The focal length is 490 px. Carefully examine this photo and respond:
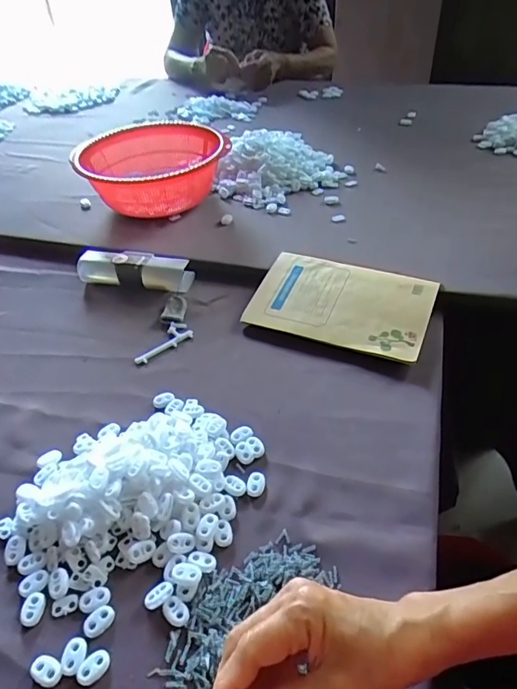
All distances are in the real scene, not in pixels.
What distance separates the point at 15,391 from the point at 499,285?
0.587 m

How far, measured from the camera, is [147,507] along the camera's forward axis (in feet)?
1.309

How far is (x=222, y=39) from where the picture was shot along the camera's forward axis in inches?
61.39

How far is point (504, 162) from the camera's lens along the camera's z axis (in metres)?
0.883

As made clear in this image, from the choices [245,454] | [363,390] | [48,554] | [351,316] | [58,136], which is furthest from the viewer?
[58,136]

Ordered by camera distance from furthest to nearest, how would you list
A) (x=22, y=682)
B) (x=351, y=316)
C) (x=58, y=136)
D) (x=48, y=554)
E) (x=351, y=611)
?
(x=58, y=136)
(x=351, y=316)
(x=48, y=554)
(x=22, y=682)
(x=351, y=611)

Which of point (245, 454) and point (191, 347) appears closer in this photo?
point (245, 454)

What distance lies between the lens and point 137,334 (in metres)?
0.608

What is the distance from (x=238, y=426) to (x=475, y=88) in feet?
3.963

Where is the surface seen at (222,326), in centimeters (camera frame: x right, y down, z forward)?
(-4.5, -2.3, 60.7)

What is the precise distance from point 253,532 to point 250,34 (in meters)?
1.607

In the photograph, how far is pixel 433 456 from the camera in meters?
0.440

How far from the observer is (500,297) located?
0.588 metres

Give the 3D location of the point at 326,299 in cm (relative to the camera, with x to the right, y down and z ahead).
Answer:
(8.3, -5.5, 59.5)

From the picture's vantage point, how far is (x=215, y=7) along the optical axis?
4.833ft

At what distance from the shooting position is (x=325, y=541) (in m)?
0.389

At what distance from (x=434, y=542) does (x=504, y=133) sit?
0.895 metres

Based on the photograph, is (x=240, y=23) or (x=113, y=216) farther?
(x=240, y=23)

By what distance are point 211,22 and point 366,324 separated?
1.401 m

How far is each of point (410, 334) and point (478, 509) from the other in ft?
1.822

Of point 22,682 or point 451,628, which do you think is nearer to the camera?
point 451,628

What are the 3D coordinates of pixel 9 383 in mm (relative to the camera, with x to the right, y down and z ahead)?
(-283, 45, 553)

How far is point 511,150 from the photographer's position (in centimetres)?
92.0
